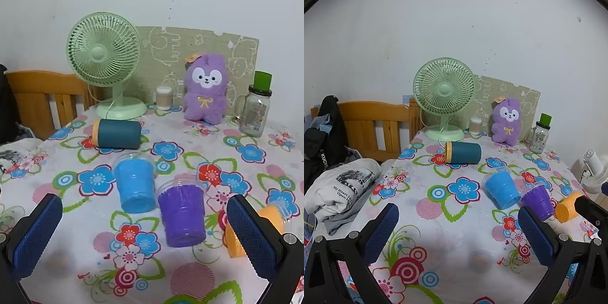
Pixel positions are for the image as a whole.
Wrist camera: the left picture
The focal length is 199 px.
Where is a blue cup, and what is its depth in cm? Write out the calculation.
Position in the image: (135, 184)
Edges: (116, 184), (154, 182)
Size in pixels = √((154 − 116)² + (184 − 182)²) = 38 px
Real size ≈ 5.9 cm
Depth = focal length × real size / size in pixels = 199 × 5.9 / 38 = 30.9 cm
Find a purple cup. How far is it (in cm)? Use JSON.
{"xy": [183, 214], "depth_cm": 23.5}
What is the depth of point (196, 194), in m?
0.25
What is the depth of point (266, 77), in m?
0.44
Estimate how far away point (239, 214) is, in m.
0.09
